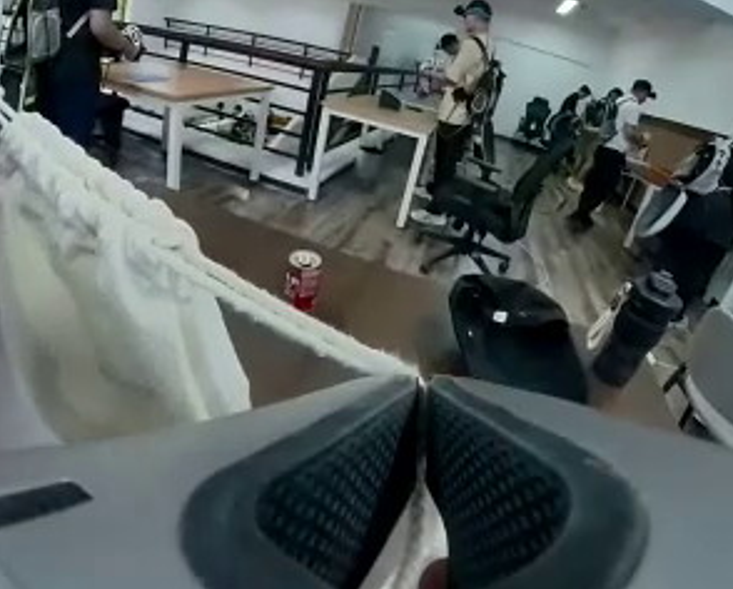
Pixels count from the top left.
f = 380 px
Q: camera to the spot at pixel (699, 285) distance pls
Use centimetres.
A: 199.1 centimetres.
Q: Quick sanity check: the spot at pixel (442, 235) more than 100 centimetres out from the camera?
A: Yes.
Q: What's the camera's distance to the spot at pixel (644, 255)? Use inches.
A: 121.9 inches.
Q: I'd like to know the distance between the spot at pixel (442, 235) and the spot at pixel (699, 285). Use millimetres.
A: 1840 millimetres.
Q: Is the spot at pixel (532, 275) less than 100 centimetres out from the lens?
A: No.
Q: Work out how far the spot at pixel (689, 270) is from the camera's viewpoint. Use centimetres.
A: 196.8 centimetres.
